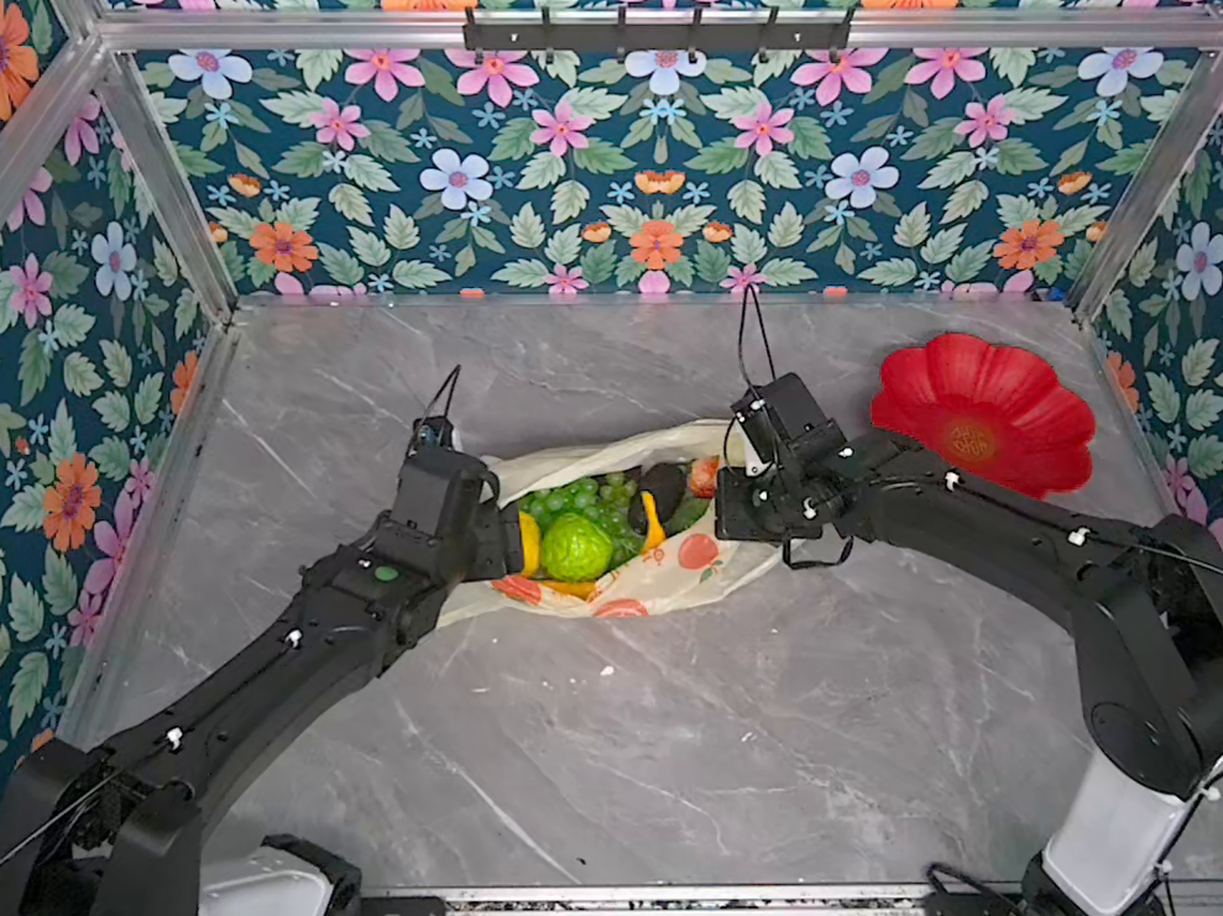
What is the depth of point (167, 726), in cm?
47.3
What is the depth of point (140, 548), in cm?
105.0
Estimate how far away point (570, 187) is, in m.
1.127
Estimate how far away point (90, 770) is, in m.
0.449
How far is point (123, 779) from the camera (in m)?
0.442
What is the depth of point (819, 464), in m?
0.684
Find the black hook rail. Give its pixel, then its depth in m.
(622, 36), 0.944 m
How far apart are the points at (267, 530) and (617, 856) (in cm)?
51.1
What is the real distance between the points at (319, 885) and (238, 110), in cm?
81.4
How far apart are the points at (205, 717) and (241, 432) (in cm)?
67.4
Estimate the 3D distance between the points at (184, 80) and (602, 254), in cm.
53.4
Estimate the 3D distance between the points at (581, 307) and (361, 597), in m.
0.691
